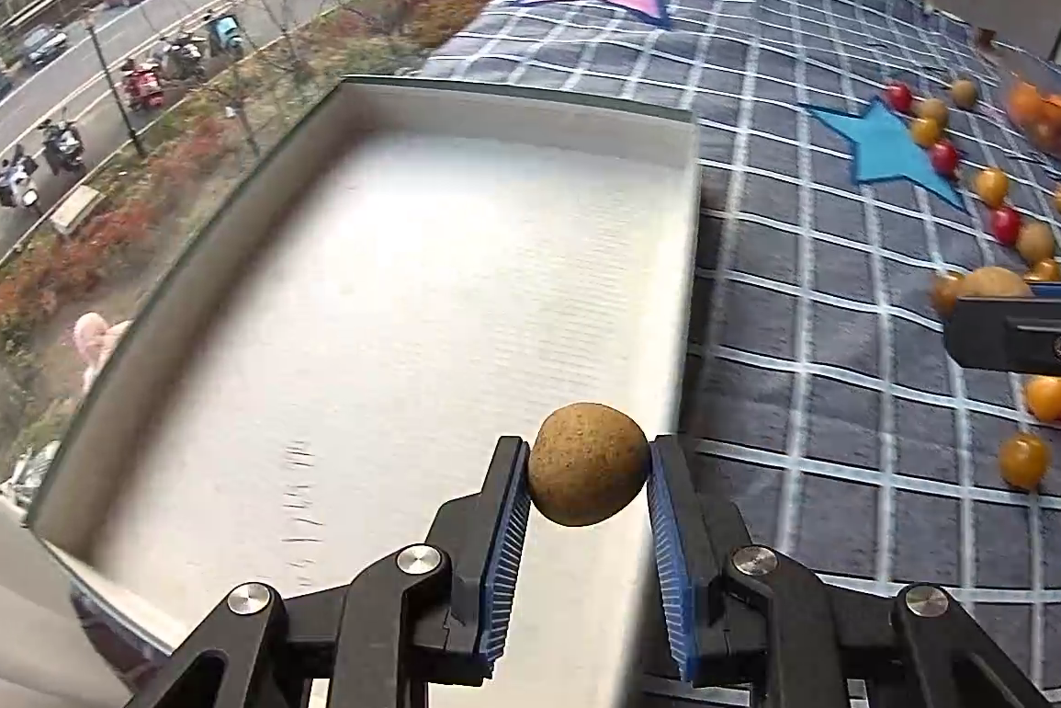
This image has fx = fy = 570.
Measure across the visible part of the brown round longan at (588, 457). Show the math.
Actual span ≈ 2.6 cm
Opposite edges: (577, 527), (598, 404)
Span in the image = √((598 − 577)² + (527 − 404)²) = 125 px
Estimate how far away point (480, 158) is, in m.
0.295
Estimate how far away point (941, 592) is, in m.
0.065
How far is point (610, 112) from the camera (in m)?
0.285
